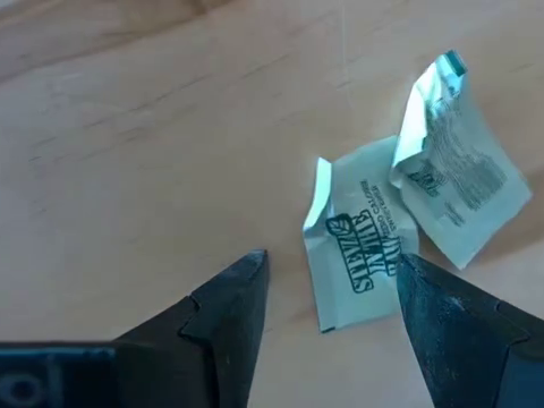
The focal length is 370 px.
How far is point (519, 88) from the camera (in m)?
0.103
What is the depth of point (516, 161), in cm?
11.2
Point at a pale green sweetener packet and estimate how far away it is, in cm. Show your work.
Pixel: (359, 226)
Edges: (305, 243), (415, 224)
Size in the image = √((415 − 305)² + (243 − 224)²) = 112 px
True size ≈ 3.2 cm
Distance from the camera = focal length × true size ÷ size in the image = 370 × 3.2 ÷ 112 = 10.6 cm
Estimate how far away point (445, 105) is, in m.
0.094
